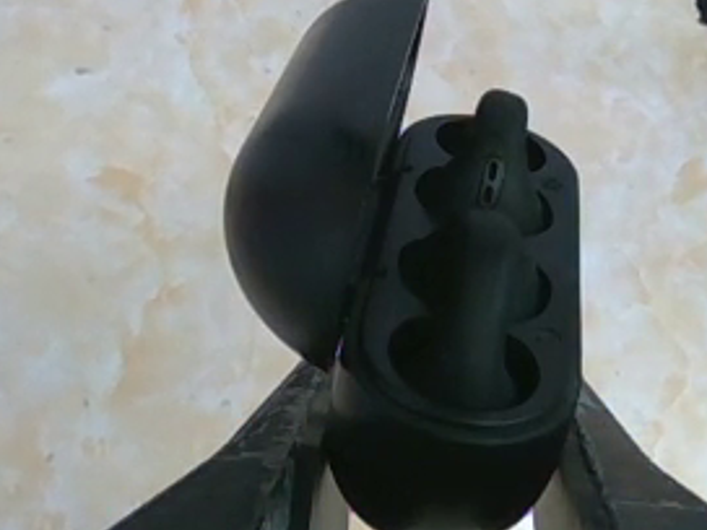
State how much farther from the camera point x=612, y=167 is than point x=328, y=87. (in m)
0.360 meters
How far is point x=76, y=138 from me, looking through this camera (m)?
0.449 meters
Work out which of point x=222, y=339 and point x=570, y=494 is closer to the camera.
point x=570, y=494
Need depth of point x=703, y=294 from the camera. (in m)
0.448 meters
